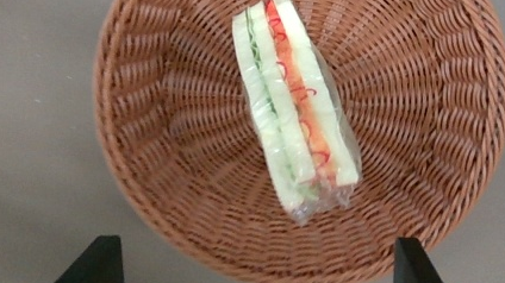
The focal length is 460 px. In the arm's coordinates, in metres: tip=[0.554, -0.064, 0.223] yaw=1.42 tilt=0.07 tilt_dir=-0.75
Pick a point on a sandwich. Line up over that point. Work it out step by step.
Sandwich: at (293, 109)
Where the gripper would land: (281, 143)
Offset right in the picture ~ 0.006 m
Offset up in the picture ~ 0.017 m
Picture right, in the arm's axes = (cos(yaw), sin(yaw)) = (cos(1.42), sin(1.42)) = (0.150, 0.989)
Picture up, in the arm's axes = (-sin(yaw), cos(yaw)) = (-0.989, 0.150)
Move = offset right * picture right + offset up * picture up = 0.006 * (0.150, 0.989) + 0.017 * (-0.989, 0.150) = (-0.016, 0.008) m
Goal = tip + move = (0.554, -0.064) + (-0.016, 0.008) = (0.538, -0.056) m
Length of the move = sqrt((-0.016)**2 + 0.008**2) = 0.018 m
Lined up already (within 0.02 m)? 0.018 < 0.02, so yes
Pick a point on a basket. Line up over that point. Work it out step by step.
Basket: at (161, 19)
Where the gripper would land: (281, 143)
Offset right in the picture ~ -0.092 m
Offset up in the picture ~ 0.069 m
Picture right, in the arm's axes = (cos(yaw), sin(yaw)) = (cos(1.42), sin(1.42)) = (0.150, 0.989)
Picture up, in the arm's axes = (-sin(yaw), cos(yaw)) = (-0.989, 0.150)
Move = offset right * picture right + offset up * picture up = -0.092 * (0.150, 0.989) + 0.069 * (-0.989, 0.150) = (-0.082, -0.081) m
Goal = tip + move = (0.554, -0.064) + (-0.082, -0.081) = (0.472, -0.145) m
Length of the move = sqrt((-0.082)**2 + (-0.081)**2) = 0.115 m
Lined up already (within 0.02 m)? 0.115 >= 0.02, so no
